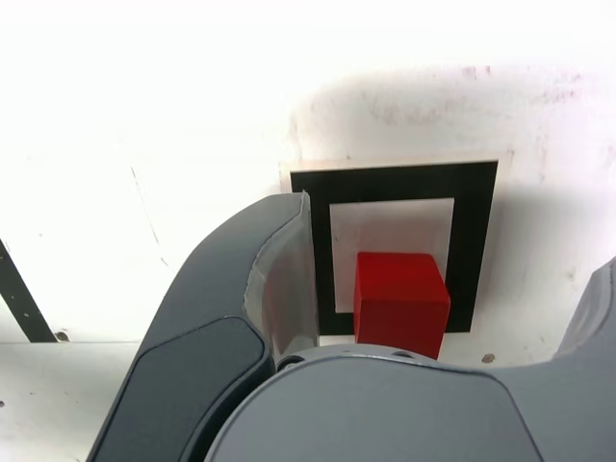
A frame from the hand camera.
Depth estimate for the spot at pixel 28,323, please. In centimetres, please. Round it.
Answer:
24cm
Is it the case that the spot at pixel 163,233 is closer to the camera than the spot at pixel 442,117? Write 1 for yes and 0 for no.
Answer:
0
What distance is the spot at pixel 35,320 from the camera at (centimetres)? Round it.
Answer:
24cm
What's the range from the camera to the spot at pixel 89,248 (centimetres)? Round it.
Answer:
21cm
what depth is the spot at pixel 575,40 at
In centimetres, please. Round it.
Answer:
15cm
